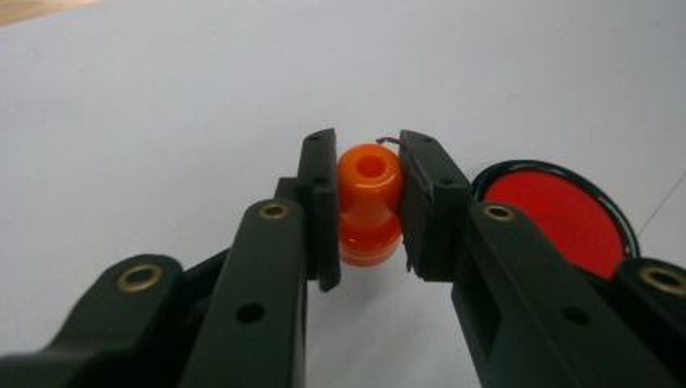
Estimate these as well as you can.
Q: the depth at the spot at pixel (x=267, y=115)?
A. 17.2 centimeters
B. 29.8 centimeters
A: A
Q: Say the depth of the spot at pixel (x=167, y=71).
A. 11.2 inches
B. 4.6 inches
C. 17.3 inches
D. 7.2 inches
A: D
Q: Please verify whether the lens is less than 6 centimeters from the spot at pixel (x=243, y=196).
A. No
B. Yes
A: A
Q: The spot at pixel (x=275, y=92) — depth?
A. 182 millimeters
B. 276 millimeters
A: A
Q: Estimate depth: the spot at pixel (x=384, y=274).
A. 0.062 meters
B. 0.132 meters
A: B
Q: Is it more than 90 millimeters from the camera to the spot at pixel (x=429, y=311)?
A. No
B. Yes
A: B
